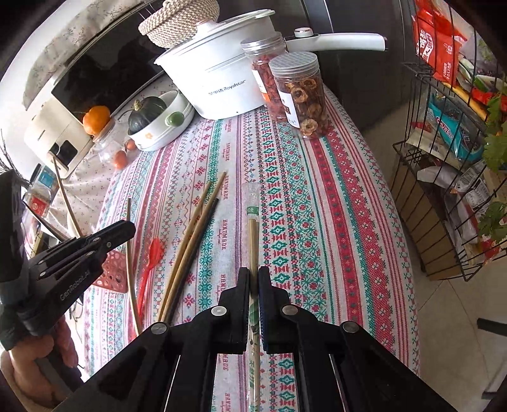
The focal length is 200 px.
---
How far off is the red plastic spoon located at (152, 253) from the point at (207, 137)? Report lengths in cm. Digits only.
22.9
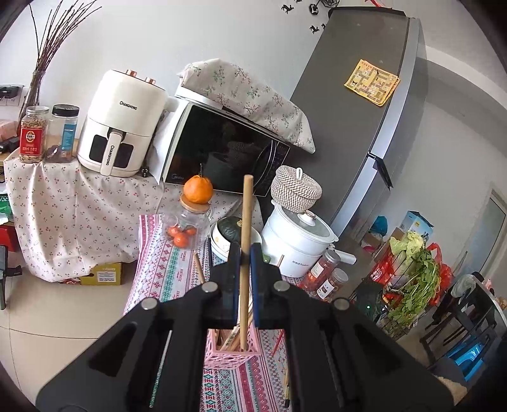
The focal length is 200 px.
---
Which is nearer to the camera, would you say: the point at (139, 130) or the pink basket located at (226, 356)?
pink basket located at (226, 356)
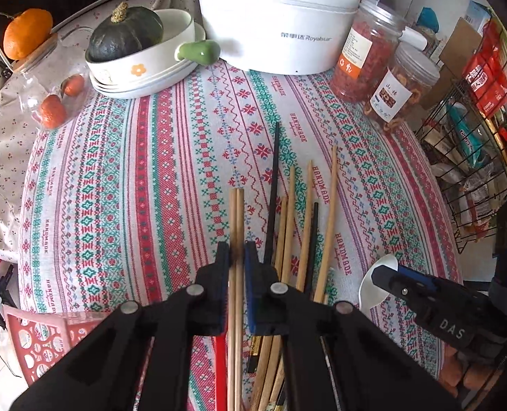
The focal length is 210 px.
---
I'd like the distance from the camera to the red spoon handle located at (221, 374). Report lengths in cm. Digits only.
13.7
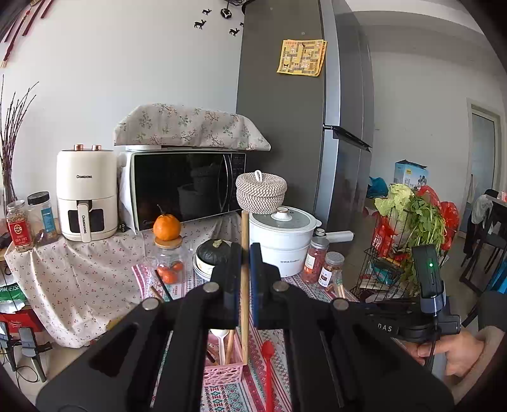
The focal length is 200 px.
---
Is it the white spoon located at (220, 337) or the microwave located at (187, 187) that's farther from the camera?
microwave
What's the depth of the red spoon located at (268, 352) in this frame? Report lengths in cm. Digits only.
31.1
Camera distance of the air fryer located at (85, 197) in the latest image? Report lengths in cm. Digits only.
43.7
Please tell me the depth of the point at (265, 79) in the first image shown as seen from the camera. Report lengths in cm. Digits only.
21.6
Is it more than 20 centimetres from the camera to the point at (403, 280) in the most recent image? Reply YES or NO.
YES.
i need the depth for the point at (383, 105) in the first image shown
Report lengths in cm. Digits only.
48.9
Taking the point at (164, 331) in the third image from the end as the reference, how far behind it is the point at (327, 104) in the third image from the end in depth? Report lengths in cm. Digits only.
74.1
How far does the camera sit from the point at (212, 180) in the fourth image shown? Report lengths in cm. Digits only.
70.6
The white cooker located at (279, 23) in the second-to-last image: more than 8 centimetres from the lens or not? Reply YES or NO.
YES.
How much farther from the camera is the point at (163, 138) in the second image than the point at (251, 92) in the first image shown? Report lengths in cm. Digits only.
25.2
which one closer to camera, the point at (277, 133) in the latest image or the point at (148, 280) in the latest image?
point at (148, 280) in the latest image
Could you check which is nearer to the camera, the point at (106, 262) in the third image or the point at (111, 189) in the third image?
point at (106, 262) in the third image
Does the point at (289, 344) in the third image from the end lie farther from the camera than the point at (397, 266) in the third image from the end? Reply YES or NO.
NO.
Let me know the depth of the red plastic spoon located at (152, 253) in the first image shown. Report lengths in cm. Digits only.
26.1
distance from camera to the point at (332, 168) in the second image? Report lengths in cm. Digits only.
79.0
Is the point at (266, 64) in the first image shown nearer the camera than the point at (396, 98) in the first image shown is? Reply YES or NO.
YES.
